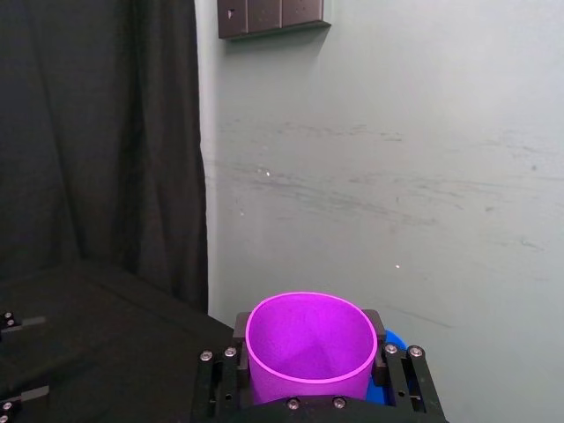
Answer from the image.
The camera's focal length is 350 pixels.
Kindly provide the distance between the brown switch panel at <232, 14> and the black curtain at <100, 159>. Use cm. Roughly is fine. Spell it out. Forty-one centimetres
